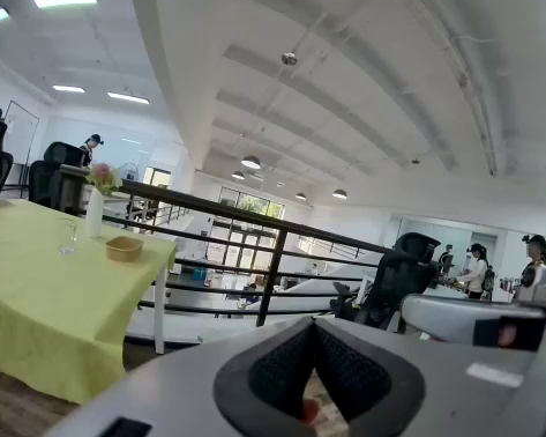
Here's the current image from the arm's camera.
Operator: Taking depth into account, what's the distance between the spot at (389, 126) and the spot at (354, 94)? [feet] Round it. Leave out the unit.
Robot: 4
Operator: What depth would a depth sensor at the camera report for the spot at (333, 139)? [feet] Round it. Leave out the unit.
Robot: 15
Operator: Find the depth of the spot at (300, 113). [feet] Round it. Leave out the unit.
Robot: 13
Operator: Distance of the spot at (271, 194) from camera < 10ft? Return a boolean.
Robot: false
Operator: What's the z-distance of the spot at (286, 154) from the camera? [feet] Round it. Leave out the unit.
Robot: 19
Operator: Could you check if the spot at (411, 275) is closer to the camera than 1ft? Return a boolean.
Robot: false
